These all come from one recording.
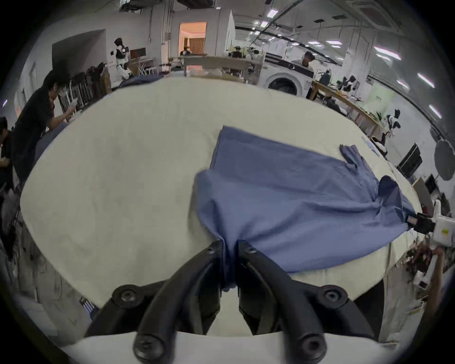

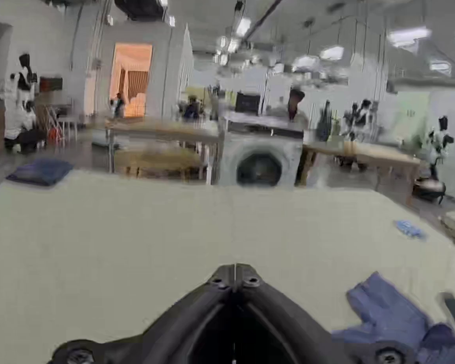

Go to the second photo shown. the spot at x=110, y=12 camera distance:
450.0 cm
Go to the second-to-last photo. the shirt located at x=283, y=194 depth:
19.3 cm
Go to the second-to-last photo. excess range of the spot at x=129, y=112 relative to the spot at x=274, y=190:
14.2 cm
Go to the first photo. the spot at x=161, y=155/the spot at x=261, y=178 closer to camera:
the spot at x=261, y=178
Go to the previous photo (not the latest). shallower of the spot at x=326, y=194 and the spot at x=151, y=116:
the spot at x=326, y=194
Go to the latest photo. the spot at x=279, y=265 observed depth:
56.7 cm
